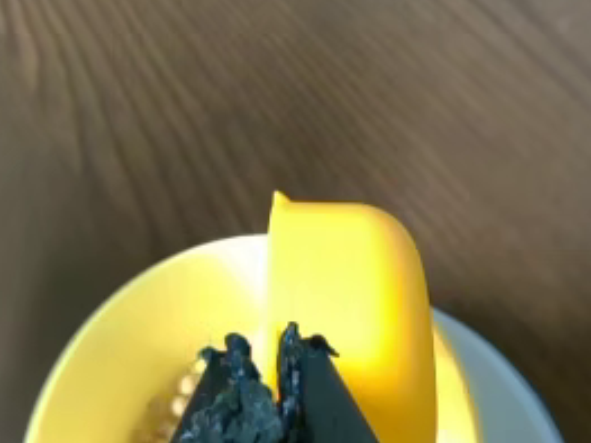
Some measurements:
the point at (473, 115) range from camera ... 12.7 in
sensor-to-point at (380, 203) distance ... 12.2 in
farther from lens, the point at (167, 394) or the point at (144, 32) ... the point at (144, 32)
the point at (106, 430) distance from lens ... 8.6 in
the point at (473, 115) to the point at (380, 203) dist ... 2.3 in
